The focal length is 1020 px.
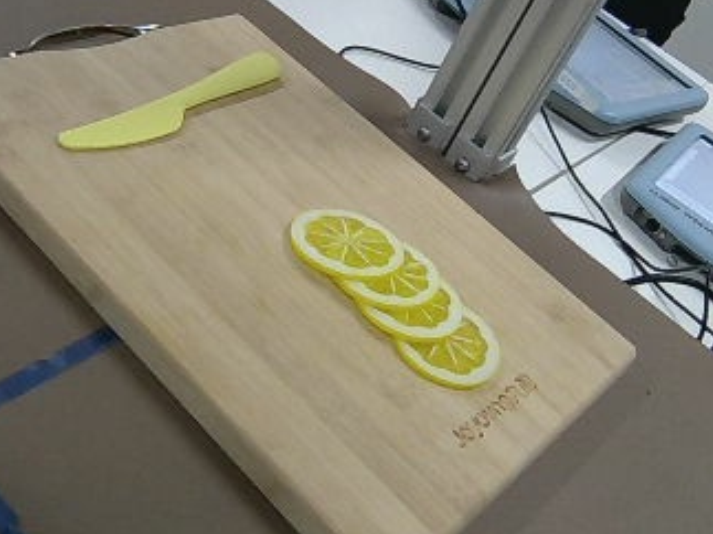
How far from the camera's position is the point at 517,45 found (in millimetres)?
591

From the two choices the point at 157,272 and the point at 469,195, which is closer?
the point at 157,272

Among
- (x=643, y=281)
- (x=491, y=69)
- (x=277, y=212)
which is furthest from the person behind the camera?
(x=643, y=281)

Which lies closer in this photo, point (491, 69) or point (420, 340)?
point (420, 340)

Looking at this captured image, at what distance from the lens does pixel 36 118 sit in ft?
1.644

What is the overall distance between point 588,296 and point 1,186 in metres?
0.334

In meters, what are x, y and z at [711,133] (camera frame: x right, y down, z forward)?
(0.362, -0.137, 1.044)

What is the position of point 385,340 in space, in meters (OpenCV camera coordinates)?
(0.013, 0.034, 0.485)

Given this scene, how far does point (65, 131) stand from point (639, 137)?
694 millimetres

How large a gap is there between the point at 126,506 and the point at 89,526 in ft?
0.056

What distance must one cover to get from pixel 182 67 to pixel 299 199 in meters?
0.117

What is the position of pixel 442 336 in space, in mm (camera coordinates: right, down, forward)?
(41, 33, 490)

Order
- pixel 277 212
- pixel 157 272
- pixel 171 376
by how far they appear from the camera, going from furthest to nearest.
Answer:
pixel 277 212
pixel 157 272
pixel 171 376

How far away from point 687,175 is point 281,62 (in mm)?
485

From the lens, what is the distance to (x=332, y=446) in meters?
0.427

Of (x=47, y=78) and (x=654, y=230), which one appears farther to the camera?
(x=654, y=230)

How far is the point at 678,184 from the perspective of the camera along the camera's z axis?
36.98 inches

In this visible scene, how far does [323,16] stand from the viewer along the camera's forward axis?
97.3 centimetres

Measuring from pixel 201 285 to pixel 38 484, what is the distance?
0.391 feet

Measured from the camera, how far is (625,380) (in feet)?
1.855

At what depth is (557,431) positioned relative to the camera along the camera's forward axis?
490 millimetres

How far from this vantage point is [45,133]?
19.53 inches

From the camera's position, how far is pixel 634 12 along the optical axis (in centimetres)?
137.8
